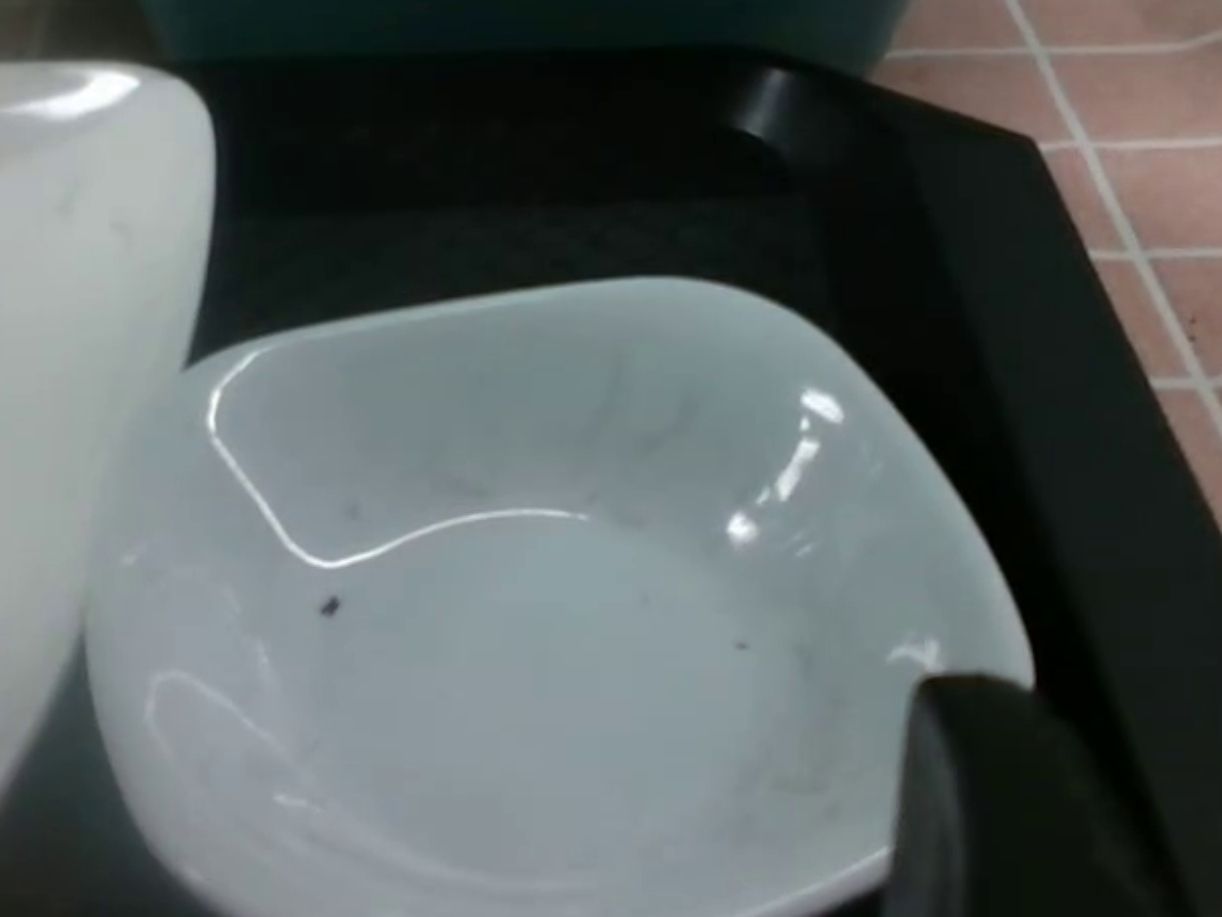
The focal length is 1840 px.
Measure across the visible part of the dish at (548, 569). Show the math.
Real size ≈ 13.0 cm
Opposite edges: (96, 705), (994, 567)
Size in pixels = √((994 − 96)² + (705 − 567)²) = 909 px
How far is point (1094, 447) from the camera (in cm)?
29.7
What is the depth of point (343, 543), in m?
0.313
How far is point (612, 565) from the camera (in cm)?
31.0
